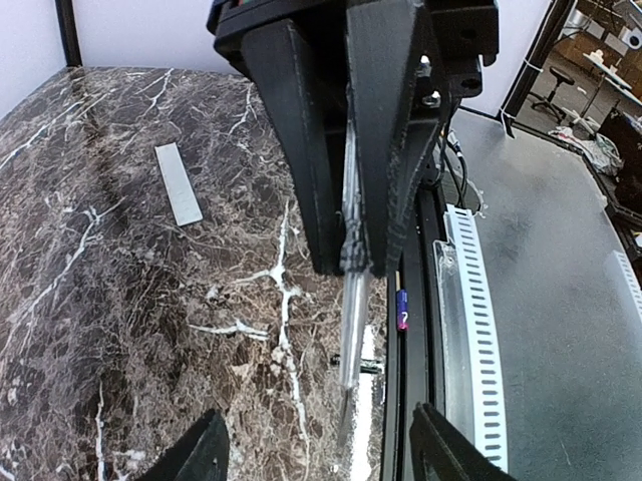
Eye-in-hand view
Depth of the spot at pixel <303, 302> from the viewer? 32.1 centimetres
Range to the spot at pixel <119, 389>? 23.9 centimetres
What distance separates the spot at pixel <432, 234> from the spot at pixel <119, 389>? 37.2 centimetres
